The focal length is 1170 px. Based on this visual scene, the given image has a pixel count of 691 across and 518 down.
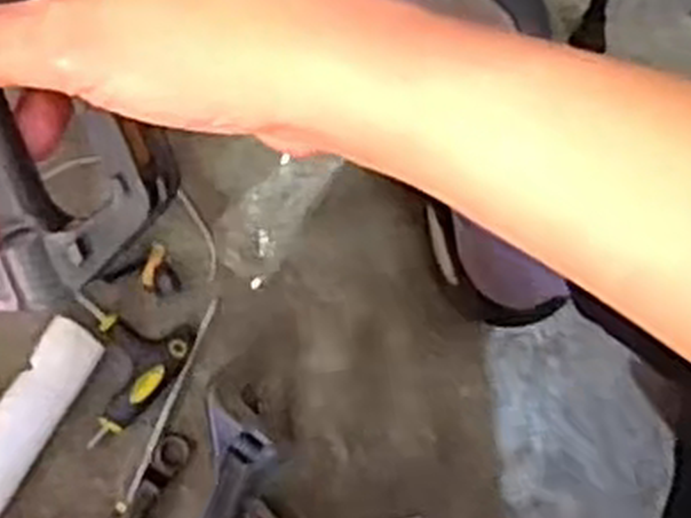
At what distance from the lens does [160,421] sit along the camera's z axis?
0.793 meters

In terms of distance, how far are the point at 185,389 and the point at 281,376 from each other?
6.6 centimetres

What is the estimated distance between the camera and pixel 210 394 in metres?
0.796

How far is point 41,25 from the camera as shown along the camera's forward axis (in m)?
0.295

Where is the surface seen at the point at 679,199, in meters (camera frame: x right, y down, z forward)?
(0.075, -0.014, 0.267)

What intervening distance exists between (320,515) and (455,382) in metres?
0.130

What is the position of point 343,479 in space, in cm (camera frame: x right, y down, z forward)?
(-0.3, 15.1, 81.3)

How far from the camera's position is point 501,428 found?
82.5 cm

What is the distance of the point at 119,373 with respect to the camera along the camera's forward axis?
78.3 centimetres

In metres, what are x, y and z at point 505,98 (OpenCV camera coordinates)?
(0.037, -0.038, 0.276)

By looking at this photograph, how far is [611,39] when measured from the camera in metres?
0.834

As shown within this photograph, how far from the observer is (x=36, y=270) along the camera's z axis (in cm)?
34.4

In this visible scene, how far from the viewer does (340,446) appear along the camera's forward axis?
2.662 ft

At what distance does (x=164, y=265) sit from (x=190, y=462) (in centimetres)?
13.4

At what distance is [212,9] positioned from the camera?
0.281 metres

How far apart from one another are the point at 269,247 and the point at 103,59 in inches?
20.05

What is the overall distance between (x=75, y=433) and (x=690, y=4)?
52.3 centimetres
